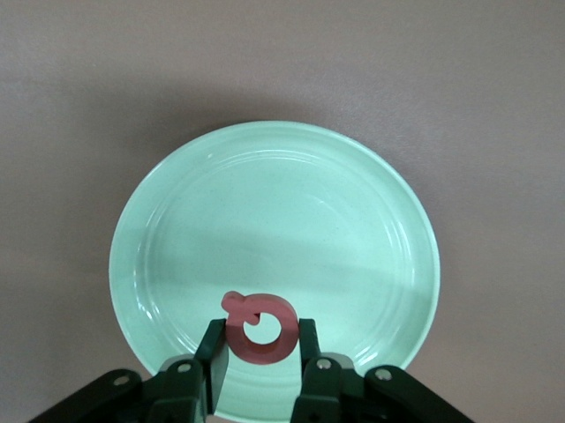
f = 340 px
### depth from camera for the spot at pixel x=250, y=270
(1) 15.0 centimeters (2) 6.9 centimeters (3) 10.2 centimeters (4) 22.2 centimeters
4

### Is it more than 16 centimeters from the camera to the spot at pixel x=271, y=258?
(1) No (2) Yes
2

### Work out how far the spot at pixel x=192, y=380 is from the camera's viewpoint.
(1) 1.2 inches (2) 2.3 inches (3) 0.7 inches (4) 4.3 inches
4

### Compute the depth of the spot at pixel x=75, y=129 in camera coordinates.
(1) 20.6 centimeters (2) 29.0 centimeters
1

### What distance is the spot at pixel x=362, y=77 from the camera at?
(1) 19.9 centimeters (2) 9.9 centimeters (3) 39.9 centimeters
1

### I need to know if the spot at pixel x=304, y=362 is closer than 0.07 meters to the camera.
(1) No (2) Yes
1

